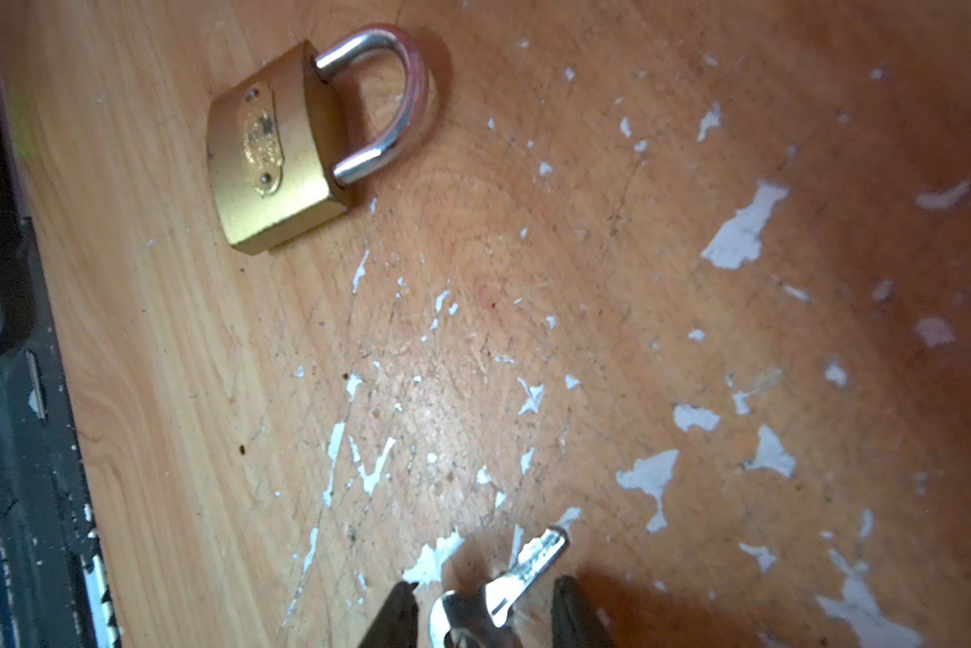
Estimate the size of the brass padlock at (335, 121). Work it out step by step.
True size ~ 7.1 cm
Opposite edges: (211, 182), (426, 77)
Size in pixels = sqrt((426 - 211)**2 + (182 - 77)**2) = 239 px
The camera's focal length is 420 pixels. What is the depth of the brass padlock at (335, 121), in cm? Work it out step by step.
Depth = focal length * true size / size in pixels = 420 * 7.1 / 239 = 12.5 cm
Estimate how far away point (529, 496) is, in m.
0.10
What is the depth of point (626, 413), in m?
0.10
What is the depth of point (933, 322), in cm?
7.9
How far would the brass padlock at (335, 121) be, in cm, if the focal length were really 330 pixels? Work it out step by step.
Depth = focal length * true size / size in pixels = 330 * 7.1 / 239 = 9.8 cm
